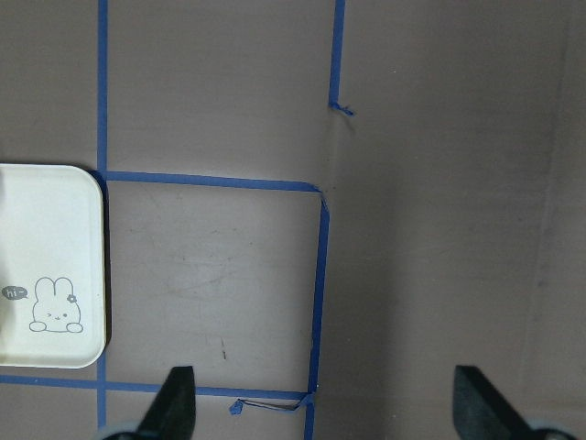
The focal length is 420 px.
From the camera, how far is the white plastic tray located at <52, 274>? 18.2 in
